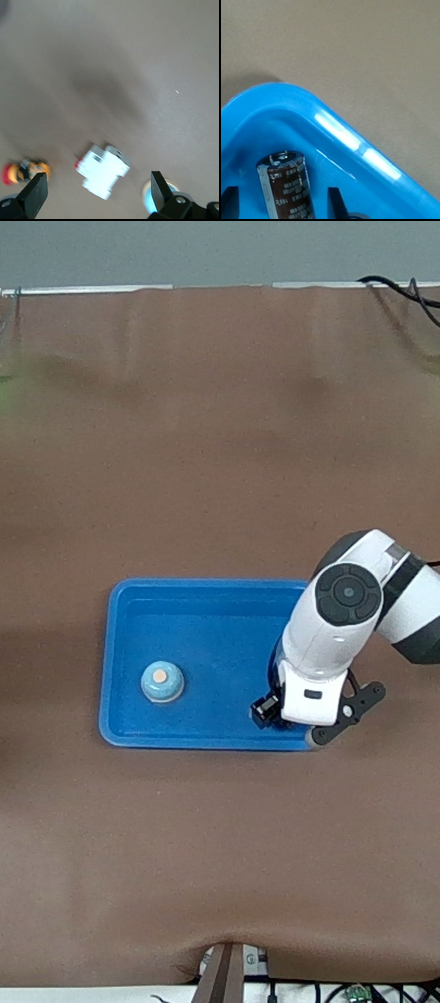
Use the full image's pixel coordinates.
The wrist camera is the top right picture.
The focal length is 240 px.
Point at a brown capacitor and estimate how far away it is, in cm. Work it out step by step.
Pixel: (288, 197)
Endpoints: (264, 199), (310, 190)
Apparent size = √((310 - 264)² + (199 - 190)²) = 47 px
Actual size ≈ 2.7 cm
Distance from the camera = focal length × actual size / apparent size = 240 × 2.7 / 47 = 13.8 cm
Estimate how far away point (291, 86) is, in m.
0.124
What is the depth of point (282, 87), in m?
0.123
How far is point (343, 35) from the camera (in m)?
0.159
